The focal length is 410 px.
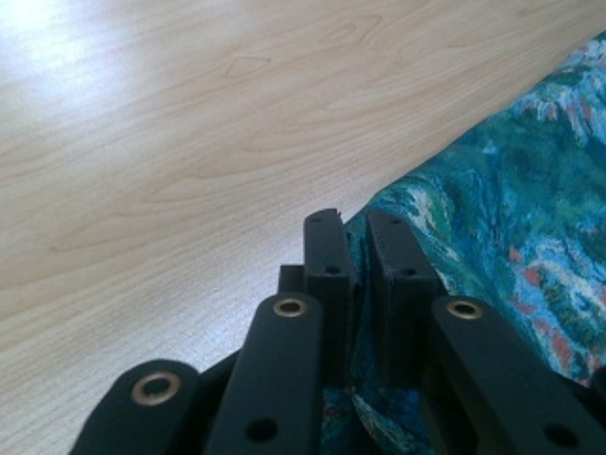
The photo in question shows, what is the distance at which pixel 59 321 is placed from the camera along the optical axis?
0.474 feet

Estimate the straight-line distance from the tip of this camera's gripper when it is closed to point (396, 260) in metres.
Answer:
0.028

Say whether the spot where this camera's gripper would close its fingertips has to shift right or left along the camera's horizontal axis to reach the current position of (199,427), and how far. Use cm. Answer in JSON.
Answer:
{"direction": "left", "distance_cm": 2.8}

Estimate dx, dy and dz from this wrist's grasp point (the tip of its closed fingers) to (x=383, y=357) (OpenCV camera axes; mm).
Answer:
(3, 19, -31)

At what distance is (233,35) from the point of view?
249mm

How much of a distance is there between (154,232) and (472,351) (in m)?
0.138

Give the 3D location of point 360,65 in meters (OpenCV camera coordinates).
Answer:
(0.035, -0.099, 0.248)

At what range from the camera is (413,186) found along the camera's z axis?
152 mm

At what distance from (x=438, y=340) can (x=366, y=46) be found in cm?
23.4

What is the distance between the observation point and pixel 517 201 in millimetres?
184

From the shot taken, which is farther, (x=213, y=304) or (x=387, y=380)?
(x=213, y=304)

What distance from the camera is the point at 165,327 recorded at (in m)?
0.148

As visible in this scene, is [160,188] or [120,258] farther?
[160,188]

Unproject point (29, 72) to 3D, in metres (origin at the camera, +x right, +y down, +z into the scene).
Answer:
(-0.140, -0.079, 0.210)

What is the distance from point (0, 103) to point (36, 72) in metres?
0.026

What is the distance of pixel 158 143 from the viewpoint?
0.195 m

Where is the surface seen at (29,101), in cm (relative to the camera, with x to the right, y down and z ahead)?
(-13.2, -6.1, 20.0)

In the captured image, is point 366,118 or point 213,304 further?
point 366,118

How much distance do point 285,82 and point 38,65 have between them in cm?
12.8

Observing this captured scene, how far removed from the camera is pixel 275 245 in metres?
0.172

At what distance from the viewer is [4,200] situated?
168mm

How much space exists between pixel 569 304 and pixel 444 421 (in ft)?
0.428

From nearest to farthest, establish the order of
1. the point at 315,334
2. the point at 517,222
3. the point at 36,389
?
the point at 315,334
the point at 36,389
the point at 517,222

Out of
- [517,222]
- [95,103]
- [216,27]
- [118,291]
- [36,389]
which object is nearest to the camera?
[36,389]

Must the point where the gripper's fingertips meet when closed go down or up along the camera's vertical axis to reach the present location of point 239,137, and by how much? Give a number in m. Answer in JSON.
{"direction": "up", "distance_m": 0.051}

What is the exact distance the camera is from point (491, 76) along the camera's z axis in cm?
26.0
